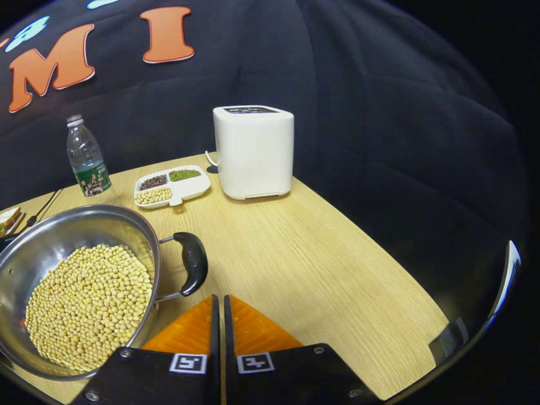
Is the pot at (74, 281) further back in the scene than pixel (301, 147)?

No

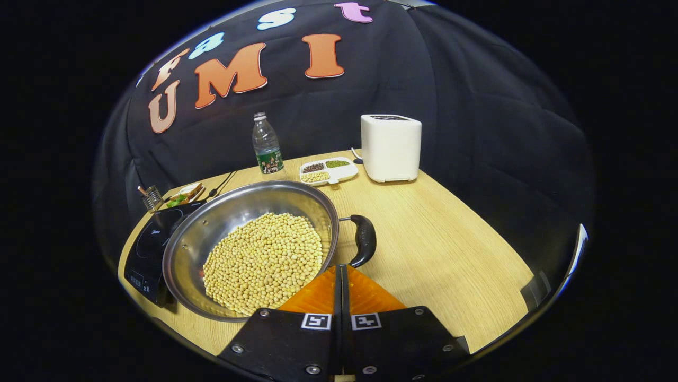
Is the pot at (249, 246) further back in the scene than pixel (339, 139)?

No

